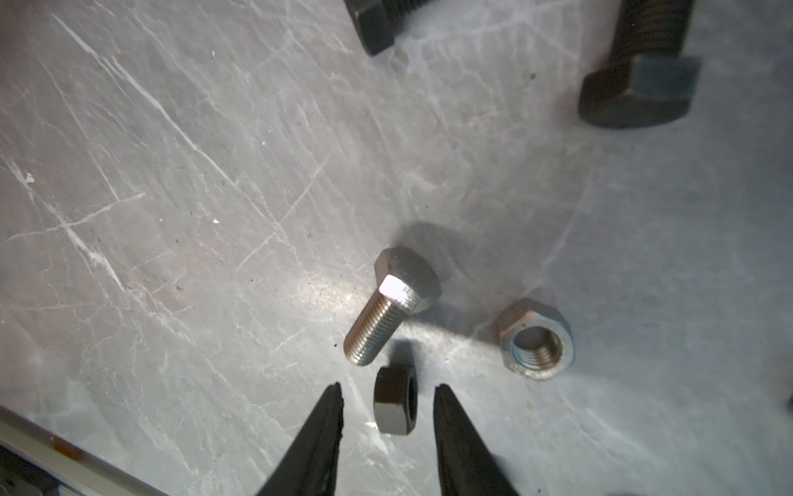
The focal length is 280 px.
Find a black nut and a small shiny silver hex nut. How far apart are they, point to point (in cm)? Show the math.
Black nut: pixel (395, 383), depth: about 11.4 cm
Small shiny silver hex nut: pixel (535, 338), depth: about 10.6 cm
Gap across the image: about 5.7 cm
Depth gap = 11.4 - 10.6 = 0.8 cm
Straight-line distance = sqrt(gap across the image^2 + depth gap^2) = sqrt(5.7^2 + 0.8^2) = 5.8 cm
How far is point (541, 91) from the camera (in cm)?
9.4
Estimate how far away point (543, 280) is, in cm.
10.6
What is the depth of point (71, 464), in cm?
23.5
